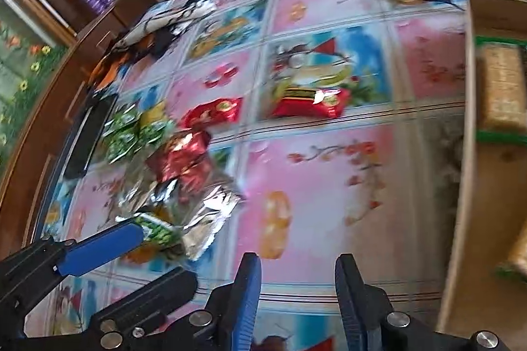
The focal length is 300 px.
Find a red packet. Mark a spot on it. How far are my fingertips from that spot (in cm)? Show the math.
Where the fingertips would meet: pixel (297, 265), depth ≈ 12.9 cm
Red packet: pixel (298, 100), depth ≈ 25.6 cm
Ahead = object depth - fingertip depth = 25.6 - 12.9 = 12.7 cm
Right of the fingertips ≈ 0.2 cm
Down from the fingertips ≈ -10.8 cm
Straight-line distance = √(ahead² + right² + down²) = √(12.7² + 0.2² + (-10.8)²) = 16.7 cm
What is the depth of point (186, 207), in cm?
23.7
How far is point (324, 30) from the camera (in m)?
0.32
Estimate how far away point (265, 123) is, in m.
0.28
